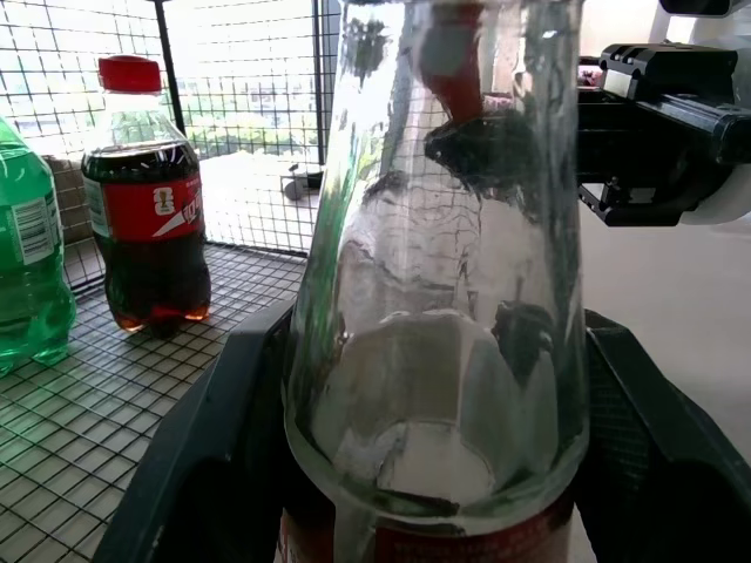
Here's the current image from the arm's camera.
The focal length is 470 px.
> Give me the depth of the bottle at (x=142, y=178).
Roughly 0.245 metres.
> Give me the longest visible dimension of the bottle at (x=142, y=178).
I'd say 0.156 metres.
